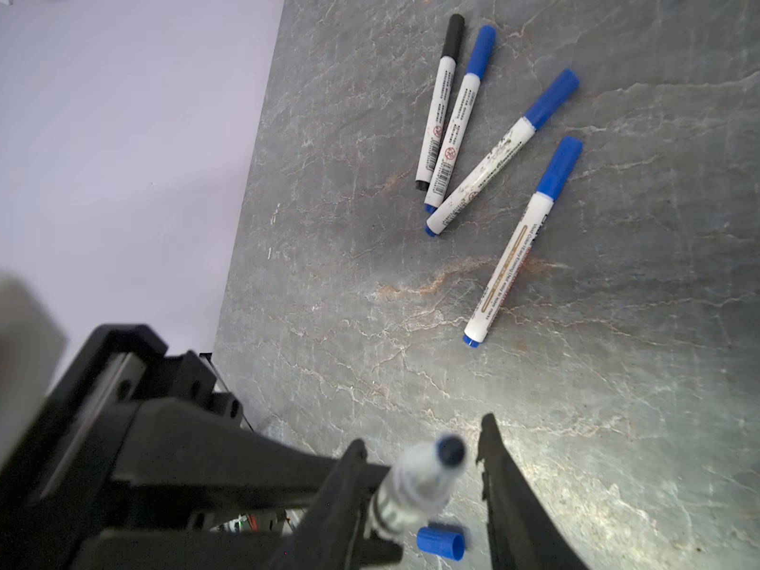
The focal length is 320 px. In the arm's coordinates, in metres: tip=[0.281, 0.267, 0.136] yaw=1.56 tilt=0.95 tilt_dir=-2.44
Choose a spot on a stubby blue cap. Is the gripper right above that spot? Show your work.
Stubby blue cap: pixel (564, 159)
Spot straight below the gripper: (565, 400)
Gap right in the picture ≈ 0.015 m
Gap up in the picture ≈ 0.130 m
Picture right, in the arm's axes = (cos(yaw), sin(yaw)) = (cos(1.56), sin(1.56)) = (0.011, 1.000)
Picture up, in the arm's axes = (-sin(yaw), cos(yaw)) = (-1.000, 0.011)
Move = gap right × picture right + gap up × picture up = 0.015 × (0.011, 1.000) + 0.130 × (-1.000, 0.011) = (-0.130, 0.016) m
Goal = tip + move = (0.281, 0.267) + (-0.130, 0.016) = (0.151, 0.283) m
Distance to move = √((-0.130)² + 0.016²) = 0.131 m
Lined up (within 0.02 m)? 0.131 ≥ 0.02, so no
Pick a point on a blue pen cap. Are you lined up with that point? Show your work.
Blue pen cap: pixel (488, 32)
Spot straight below the gripper: (565, 400)
Gap right in the picture ≈ -0.031 m
Gap up in the picture ≈ 0.245 m
Picture right, in the arm's axes = (cos(yaw), sin(yaw)) = (cos(1.56), sin(1.56)) = (0.011, 1.000)
Picture up, in the arm's axes = (-sin(yaw), cos(yaw)) = (-1.000, 0.011)
Move = gap right × picture right + gap up × picture up = -0.031 × (0.011, 1.000) + 0.245 × (-1.000, 0.011) = (-0.245, -0.028) m
Goal = tip + move = (0.281, 0.267) + (-0.245, -0.028) = (0.036, 0.239) m
Distance to move = √((-0.245)² + (-0.028)²) = 0.247 m
Lined up (within 0.02 m)? 0.247 ≥ 0.02, so no
